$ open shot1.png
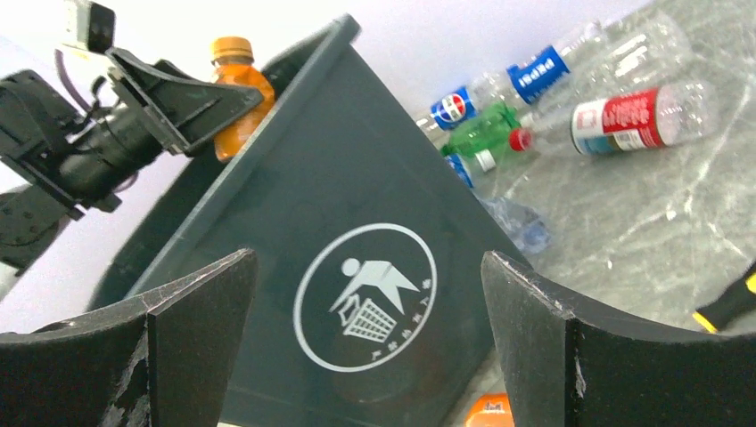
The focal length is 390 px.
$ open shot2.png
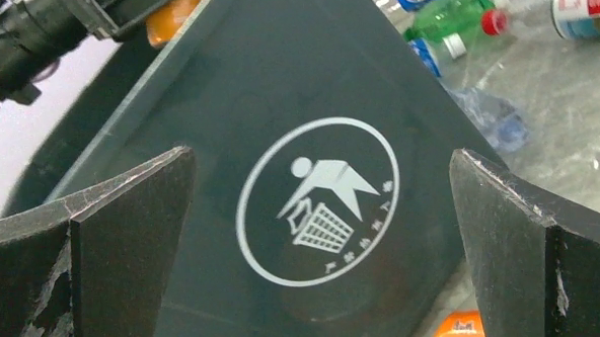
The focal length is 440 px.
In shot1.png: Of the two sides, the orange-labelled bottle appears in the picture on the right.
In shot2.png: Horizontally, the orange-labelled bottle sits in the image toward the right.
